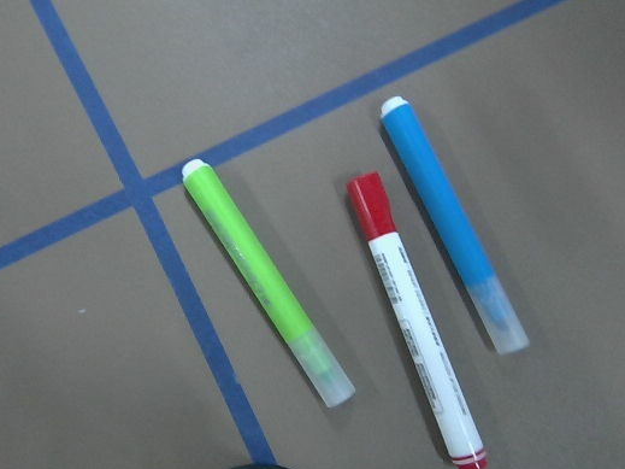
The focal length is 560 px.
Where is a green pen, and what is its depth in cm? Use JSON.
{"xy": [325, 374], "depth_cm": 25.8}
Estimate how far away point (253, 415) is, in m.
0.265
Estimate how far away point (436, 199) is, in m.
0.269
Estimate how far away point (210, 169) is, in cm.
27.0
